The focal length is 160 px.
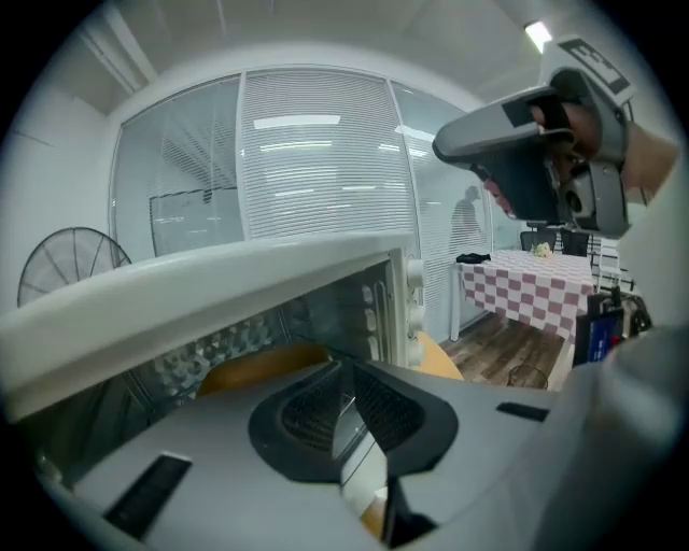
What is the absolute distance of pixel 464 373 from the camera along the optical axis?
91.6 cm

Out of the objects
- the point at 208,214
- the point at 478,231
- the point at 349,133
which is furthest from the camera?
the point at 478,231

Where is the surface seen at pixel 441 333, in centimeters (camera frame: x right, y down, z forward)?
(87.7, 52.7, 133.1)

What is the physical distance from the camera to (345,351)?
242 mm

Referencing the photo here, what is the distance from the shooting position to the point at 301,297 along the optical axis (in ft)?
0.878

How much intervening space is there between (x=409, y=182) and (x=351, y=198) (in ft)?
1.465

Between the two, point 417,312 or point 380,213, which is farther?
point 380,213

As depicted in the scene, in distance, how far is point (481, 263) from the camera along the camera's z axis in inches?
38.88

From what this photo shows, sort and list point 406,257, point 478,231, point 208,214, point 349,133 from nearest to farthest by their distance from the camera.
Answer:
1. point 406,257
2. point 208,214
3. point 349,133
4. point 478,231

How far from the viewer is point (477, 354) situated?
3.398 ft

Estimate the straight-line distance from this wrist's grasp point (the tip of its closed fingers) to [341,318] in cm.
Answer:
11.6

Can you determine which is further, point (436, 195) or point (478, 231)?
point (478, 231)

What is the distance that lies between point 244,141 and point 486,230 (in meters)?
2.094

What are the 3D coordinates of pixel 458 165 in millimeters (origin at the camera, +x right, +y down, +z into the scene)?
(89, -90, 100)

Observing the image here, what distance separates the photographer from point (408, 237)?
180 millimetres

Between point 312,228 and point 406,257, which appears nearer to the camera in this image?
point 406,257

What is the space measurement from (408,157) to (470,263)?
2.919ft

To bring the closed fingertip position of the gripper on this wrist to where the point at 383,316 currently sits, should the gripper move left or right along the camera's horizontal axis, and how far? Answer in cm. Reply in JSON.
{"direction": "right", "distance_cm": 3.5}

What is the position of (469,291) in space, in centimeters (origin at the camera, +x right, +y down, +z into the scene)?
(97.3, 11.8, 110.3)

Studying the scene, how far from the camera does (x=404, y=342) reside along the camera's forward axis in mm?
186

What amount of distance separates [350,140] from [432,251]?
3.054 feet

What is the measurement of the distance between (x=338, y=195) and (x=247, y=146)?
1.893 ft

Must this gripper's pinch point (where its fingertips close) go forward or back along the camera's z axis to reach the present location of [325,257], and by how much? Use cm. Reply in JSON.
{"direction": "back", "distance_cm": 3.0}

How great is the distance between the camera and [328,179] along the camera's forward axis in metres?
0.816

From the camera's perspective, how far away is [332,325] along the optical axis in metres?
0.242

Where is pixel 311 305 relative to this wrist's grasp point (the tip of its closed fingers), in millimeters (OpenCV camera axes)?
(-65, -6, 148)

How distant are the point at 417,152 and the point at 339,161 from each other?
608 mm
